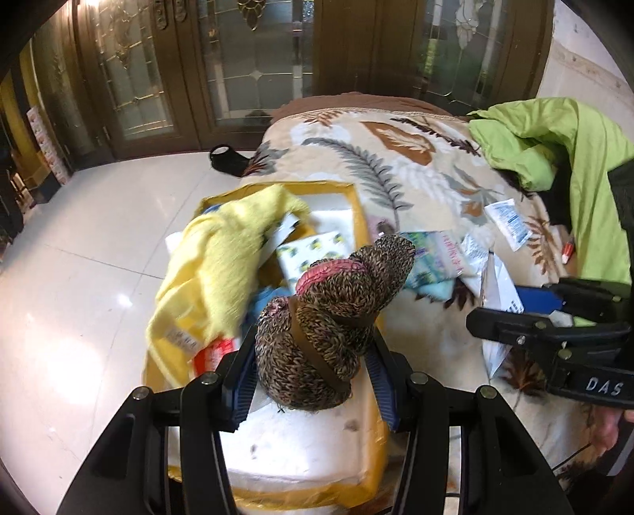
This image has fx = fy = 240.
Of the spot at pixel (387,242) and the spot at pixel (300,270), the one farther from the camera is the spot at pixel (300,270).
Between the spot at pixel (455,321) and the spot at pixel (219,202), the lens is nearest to the spot at pixel (455,321).
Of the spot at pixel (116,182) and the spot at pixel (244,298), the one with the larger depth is the spot at pixel (116,182).
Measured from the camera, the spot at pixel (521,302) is 12.5 cm away.
